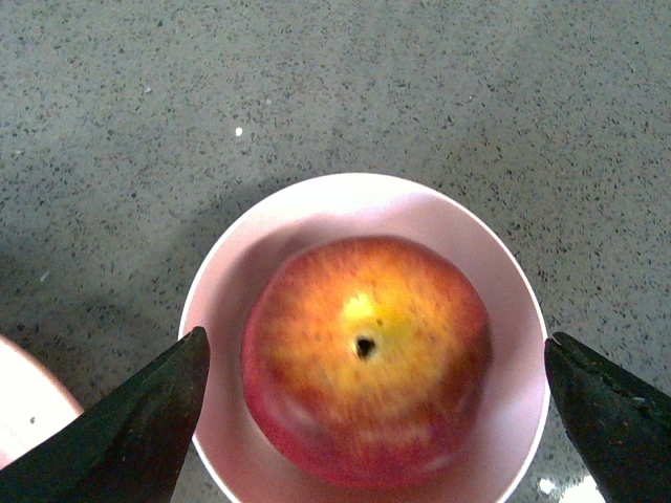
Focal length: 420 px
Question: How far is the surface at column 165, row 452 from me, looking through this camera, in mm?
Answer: 81 millimeters

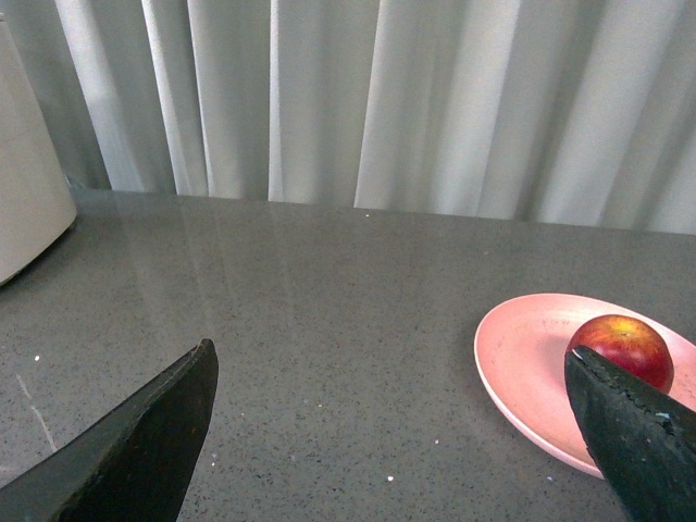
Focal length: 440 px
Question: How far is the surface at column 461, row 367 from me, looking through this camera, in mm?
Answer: 427 millimeters

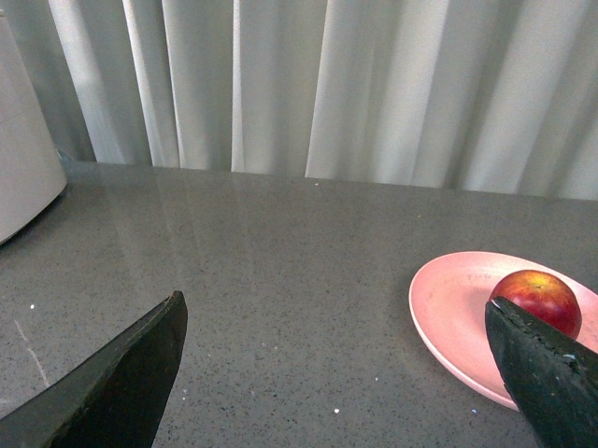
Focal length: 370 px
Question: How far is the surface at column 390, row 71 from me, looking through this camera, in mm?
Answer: 625 millimeters

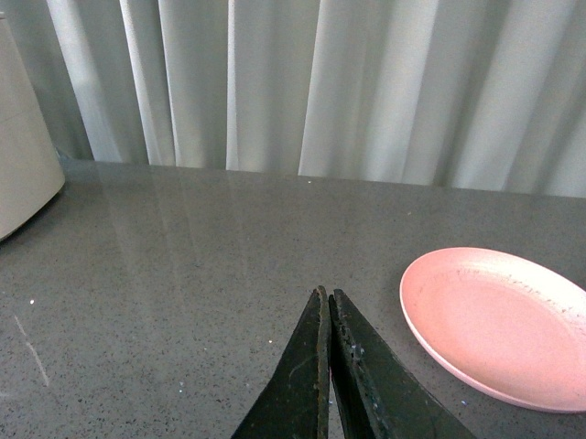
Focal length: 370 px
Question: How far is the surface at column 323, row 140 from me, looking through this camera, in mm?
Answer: 698 millimeters

